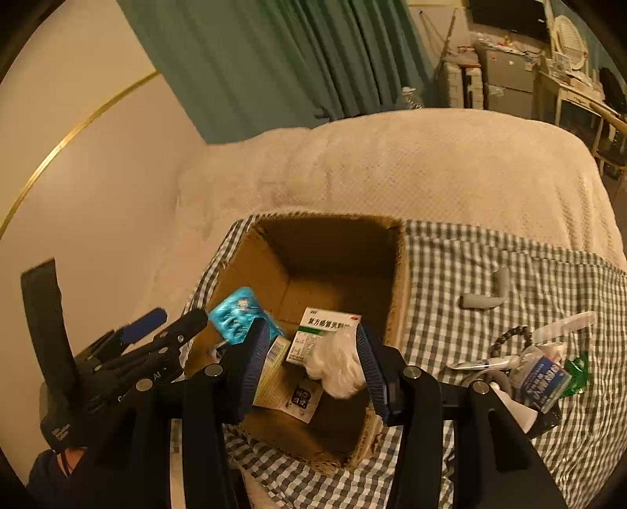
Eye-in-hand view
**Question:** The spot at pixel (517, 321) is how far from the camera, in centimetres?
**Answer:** approximately 27.1 centimetres

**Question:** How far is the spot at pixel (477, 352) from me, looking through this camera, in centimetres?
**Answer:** approximately 27.7 centimetres

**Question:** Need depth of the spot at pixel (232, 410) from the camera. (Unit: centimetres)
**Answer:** approximately 6.2 centimetres

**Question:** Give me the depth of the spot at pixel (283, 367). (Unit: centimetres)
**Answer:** approximately 30.6 centimetres

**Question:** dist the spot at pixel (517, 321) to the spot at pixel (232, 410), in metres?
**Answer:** approximately 0.403 metres

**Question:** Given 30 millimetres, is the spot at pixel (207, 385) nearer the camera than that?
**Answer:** no

